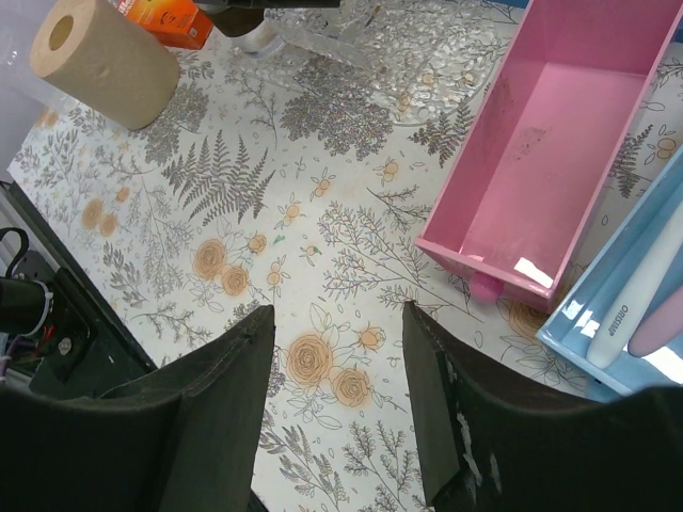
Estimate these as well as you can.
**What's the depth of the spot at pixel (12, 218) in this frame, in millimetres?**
roughly 602 millimetres

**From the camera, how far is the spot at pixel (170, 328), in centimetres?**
roughly 40.3 centimetres

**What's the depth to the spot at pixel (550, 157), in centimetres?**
roughly 27.8 centimetres

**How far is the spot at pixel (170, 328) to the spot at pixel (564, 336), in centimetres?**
roughly 33.7 centimetres

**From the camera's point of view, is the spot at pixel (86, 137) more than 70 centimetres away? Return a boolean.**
false

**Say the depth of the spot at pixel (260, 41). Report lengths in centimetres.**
roughly 41.1 centimetres

